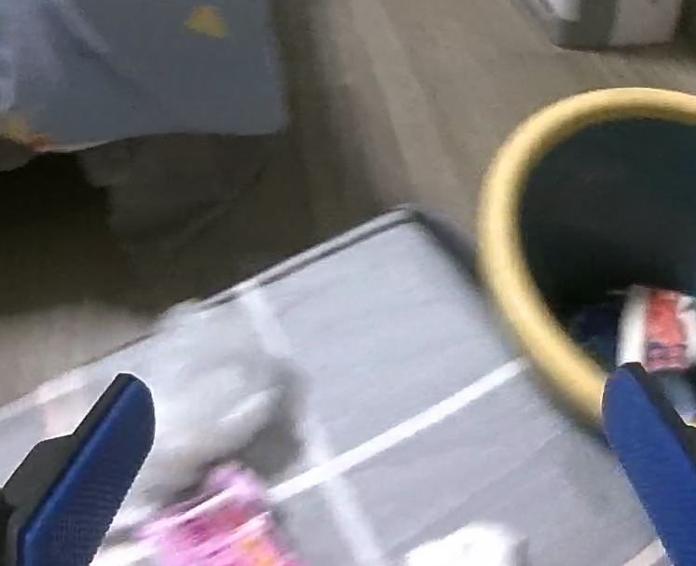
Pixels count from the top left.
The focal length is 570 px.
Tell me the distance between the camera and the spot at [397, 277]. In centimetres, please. 31 centimeters
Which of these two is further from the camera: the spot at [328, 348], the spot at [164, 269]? the spot at [164, 269]
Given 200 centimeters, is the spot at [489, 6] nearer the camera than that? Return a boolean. true
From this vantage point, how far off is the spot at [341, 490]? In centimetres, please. 25 centimeters
